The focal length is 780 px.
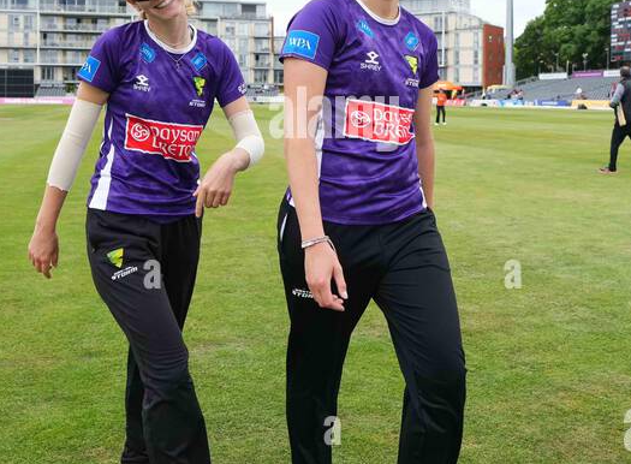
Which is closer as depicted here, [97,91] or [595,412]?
[97,91]

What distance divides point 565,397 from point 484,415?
609 millimetres

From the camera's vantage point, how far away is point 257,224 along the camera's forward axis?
11.0 metres

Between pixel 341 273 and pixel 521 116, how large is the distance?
52452 millimetres

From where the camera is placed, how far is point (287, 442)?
436cm

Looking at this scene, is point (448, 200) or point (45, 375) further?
point (448, 200)

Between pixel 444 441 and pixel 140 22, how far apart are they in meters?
2.17

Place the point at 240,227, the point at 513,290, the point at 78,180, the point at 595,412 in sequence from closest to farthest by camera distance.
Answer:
the point at 595,412 → the point at 513,290 → the point at 240,227 → the point at 78,180

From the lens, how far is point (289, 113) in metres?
3.00

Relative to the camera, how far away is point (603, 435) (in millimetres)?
4318

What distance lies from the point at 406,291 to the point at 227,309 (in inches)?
154

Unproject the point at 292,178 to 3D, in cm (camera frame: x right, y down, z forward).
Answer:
(-9, -21, 301)

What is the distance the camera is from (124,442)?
438cm

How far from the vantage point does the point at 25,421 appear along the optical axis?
4.59 m

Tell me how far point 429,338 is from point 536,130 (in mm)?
33337

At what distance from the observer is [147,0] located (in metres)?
3.29

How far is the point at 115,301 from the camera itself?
327 cm

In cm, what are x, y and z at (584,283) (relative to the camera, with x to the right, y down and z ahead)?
(260, 48, 753)

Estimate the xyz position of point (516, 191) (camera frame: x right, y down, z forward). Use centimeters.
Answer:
(367, -76, 1418)

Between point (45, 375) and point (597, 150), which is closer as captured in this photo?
point (45, 375)

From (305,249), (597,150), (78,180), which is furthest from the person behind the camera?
(597,150)

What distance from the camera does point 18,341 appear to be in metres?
6.01

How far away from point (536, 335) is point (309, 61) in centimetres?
376
